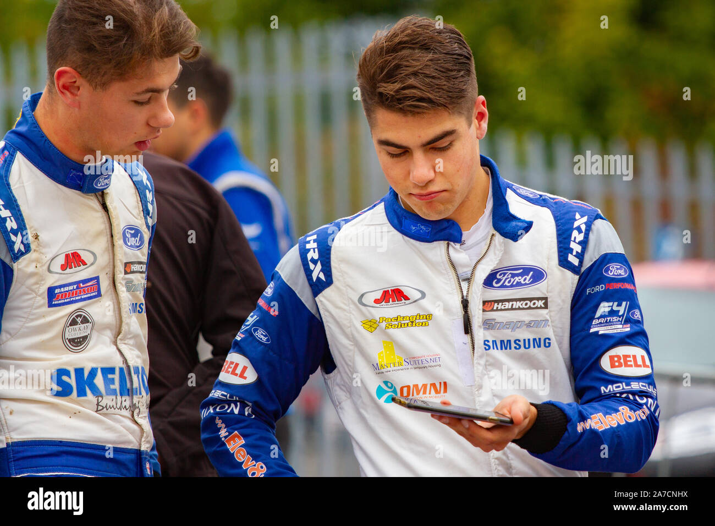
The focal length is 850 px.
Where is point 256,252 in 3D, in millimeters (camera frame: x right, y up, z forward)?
(-464, 49, 3893)

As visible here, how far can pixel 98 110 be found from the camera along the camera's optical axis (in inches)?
92.1

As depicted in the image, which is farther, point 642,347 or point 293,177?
point 293,177

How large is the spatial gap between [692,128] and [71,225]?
513 inches

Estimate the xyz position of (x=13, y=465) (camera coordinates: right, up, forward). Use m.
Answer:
(-0.88, -0.52, 2.18)

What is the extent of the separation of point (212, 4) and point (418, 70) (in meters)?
15.7

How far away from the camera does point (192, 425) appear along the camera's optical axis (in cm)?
301

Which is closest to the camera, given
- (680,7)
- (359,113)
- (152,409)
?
(152,409)

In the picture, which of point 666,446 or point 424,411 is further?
point 666,446

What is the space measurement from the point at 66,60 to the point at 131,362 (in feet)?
2.79

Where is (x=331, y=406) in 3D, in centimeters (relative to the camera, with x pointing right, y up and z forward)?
(-24, -133, 789)

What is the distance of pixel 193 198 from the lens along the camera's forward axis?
3.15m

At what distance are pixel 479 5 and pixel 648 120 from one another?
3.74 meters

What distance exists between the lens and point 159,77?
7.89 feet

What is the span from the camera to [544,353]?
7.86ft

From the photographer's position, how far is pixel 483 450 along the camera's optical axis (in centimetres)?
221

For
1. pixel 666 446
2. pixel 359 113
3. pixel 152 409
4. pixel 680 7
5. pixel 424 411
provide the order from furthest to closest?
pixel 680 7 → pixel 359 113 → pixel 666 446 → pixel 152 409 → pixel 424 411

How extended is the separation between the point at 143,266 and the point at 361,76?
0.86 metres

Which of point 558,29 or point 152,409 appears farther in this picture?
point 558,29

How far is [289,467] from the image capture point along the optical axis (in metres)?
2.42

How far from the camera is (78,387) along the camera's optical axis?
2.27 metres

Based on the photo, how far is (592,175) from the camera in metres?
8.72

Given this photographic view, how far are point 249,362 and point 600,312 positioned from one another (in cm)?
100
